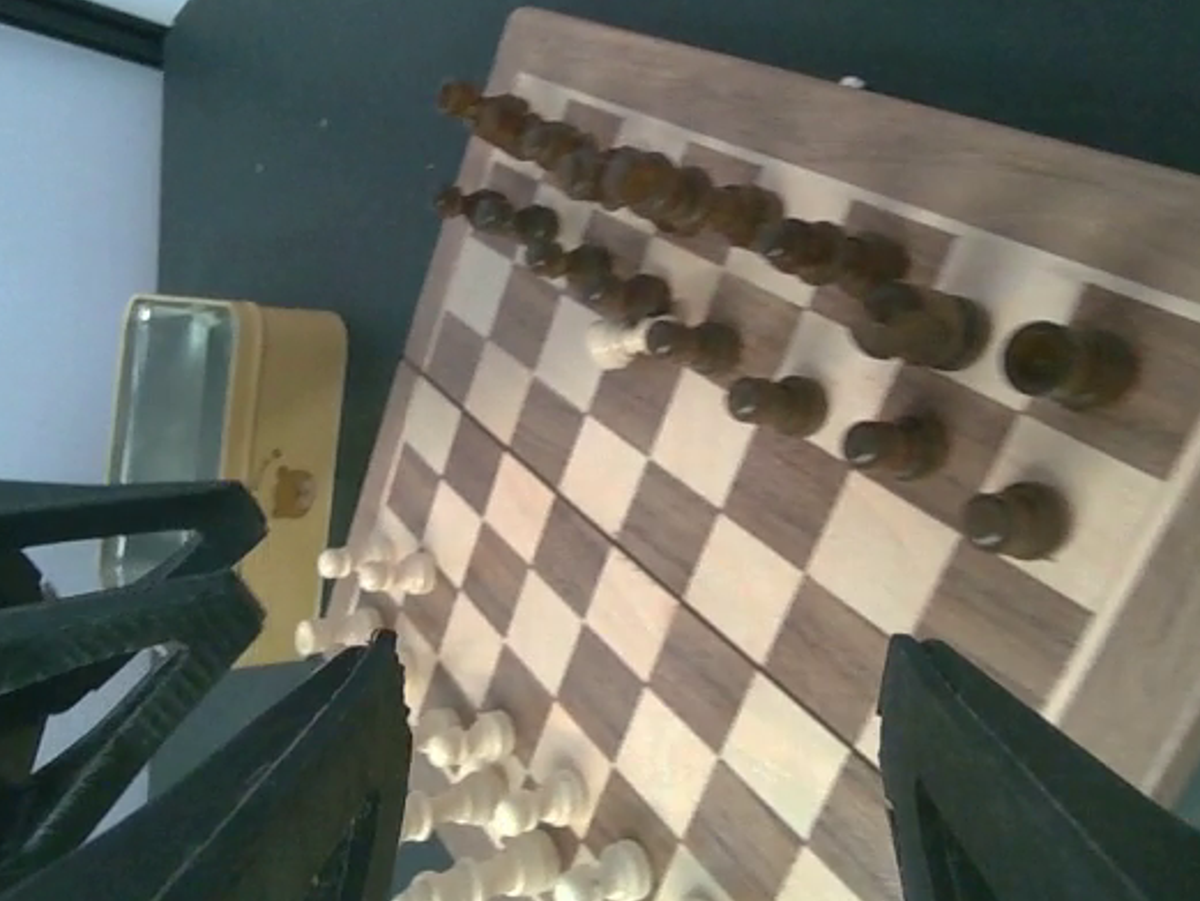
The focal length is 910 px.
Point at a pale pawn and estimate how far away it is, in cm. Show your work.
Location: (618, 881)
Edges: (554, 896), (648, 865)
Size in pixels = sqrt((648 - 554)**2 + (896 - 865)**2) = 99 px
Real size ~ 2.8 cm
Distance = focal length * real size / size in pixels = 910 * 2.8 / 99 = 25.7 cm
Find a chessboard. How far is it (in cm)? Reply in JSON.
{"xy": [676, 584], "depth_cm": 25.5}
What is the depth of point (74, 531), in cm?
20.4
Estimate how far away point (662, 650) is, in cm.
25.7
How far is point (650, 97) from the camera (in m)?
0.28
